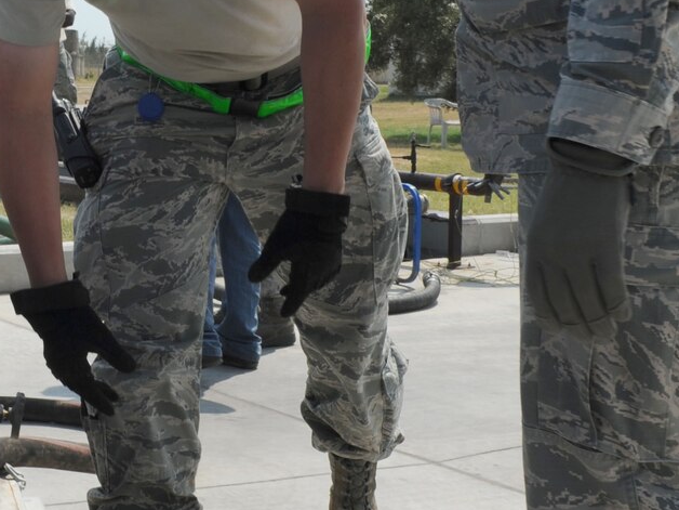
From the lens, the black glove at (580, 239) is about 204 cm away.
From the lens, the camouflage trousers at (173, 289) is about 285 cm away.
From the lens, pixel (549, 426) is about 219 cm away.
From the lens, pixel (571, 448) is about 217 cm away.
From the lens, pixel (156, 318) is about 284 cm away.
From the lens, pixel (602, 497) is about 214 cm away.
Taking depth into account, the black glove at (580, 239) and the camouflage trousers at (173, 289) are 90 cm apart.
